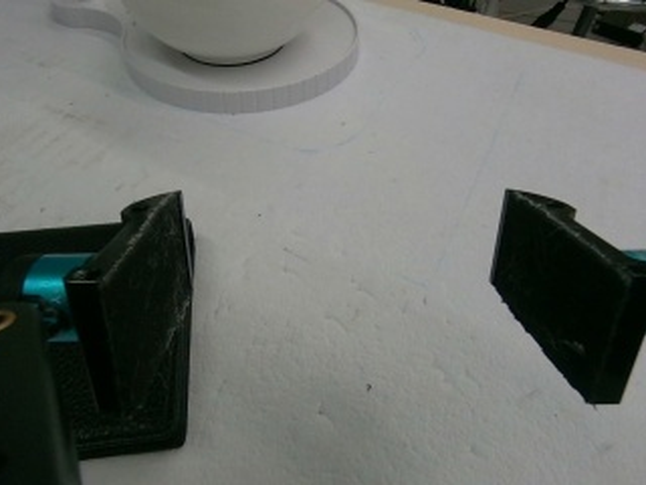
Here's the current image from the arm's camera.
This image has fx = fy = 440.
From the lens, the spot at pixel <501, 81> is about 11.8in away.
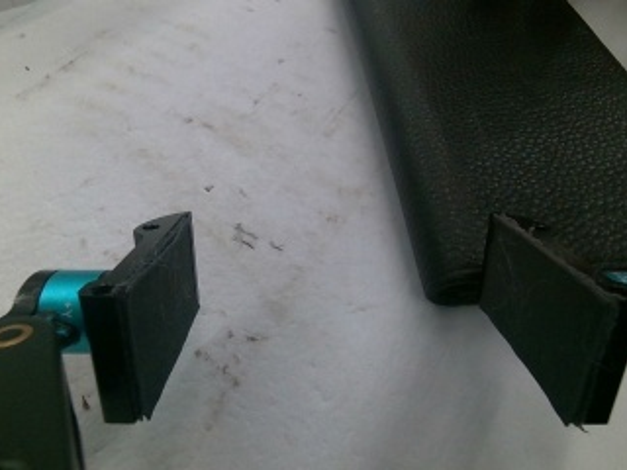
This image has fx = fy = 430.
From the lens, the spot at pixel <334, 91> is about 6.4in away.
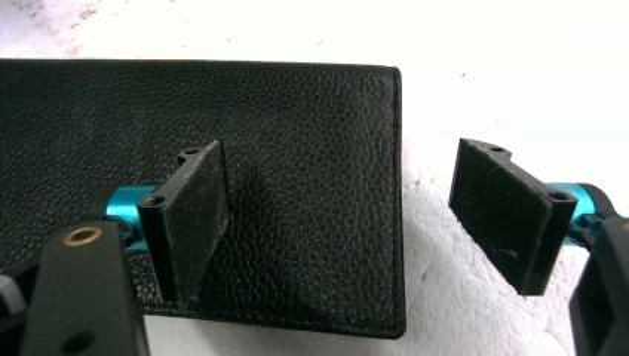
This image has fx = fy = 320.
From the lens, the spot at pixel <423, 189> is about 4.6in away.
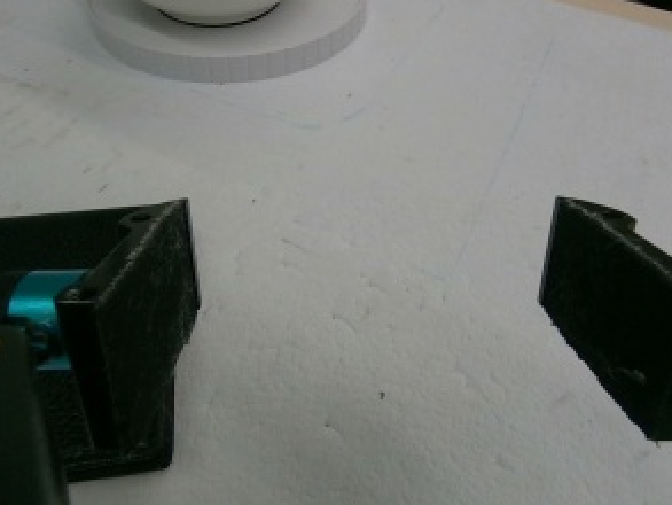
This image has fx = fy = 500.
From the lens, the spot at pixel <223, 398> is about 6.2in away.
